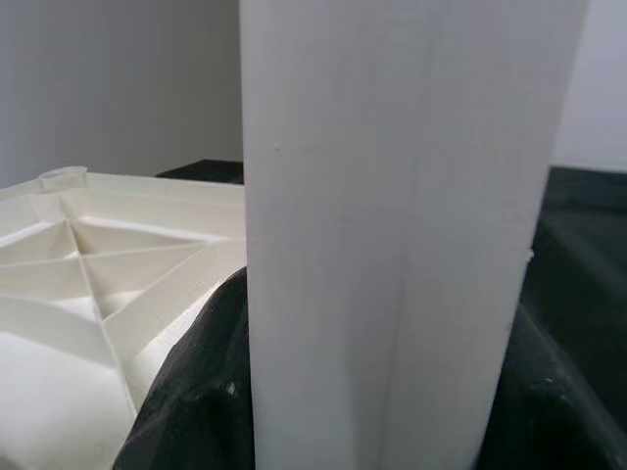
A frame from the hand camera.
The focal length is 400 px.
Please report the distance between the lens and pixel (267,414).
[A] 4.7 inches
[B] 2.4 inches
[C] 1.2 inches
B
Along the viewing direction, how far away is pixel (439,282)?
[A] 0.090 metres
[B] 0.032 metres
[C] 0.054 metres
C
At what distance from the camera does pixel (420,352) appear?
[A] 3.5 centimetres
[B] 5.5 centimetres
B
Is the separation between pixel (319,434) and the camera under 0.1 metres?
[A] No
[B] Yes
B
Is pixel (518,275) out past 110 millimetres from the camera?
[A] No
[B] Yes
A
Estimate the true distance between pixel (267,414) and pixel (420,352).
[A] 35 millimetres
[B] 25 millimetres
B
